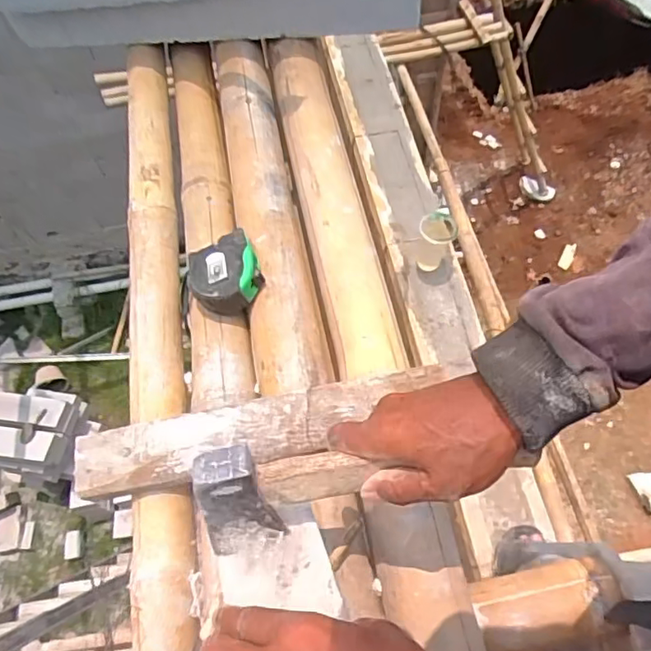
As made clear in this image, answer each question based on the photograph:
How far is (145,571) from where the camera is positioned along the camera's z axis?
0.498m

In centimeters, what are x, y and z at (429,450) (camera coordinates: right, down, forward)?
(6.0, 7.3, 33.0)

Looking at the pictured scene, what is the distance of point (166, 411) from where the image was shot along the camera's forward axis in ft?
1.920

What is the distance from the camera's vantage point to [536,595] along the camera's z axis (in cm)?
52.8

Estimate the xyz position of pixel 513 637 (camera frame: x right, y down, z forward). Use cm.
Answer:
(16.8, 27.8, 50.9)

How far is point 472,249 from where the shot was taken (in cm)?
260.8

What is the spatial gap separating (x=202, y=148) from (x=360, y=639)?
0.649 meters

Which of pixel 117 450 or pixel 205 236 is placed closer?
pixel 117 450

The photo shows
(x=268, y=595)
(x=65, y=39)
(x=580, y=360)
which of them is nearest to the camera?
(x=580, y=360)

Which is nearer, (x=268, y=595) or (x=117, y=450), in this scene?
(x=268, y=595)

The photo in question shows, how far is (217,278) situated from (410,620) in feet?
1.202

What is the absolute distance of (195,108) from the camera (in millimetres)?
802

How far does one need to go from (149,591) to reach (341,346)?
284mm

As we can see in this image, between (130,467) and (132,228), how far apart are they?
0.321 meters

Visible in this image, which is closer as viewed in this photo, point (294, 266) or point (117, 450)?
point (117, 450)

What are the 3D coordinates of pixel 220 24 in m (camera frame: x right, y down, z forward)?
(-0.147, -0.424, 0.790)

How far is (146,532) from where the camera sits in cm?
51.2

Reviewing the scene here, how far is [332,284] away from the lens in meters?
0.622

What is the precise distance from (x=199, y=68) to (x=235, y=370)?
1.699 feet

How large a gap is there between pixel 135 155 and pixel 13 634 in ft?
7.236

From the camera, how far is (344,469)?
365mm

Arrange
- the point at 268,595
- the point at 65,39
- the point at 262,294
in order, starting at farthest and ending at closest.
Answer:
1. the point at 65,39
2. the point at 262,294
3. the point at 268,595

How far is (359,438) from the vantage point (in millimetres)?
355
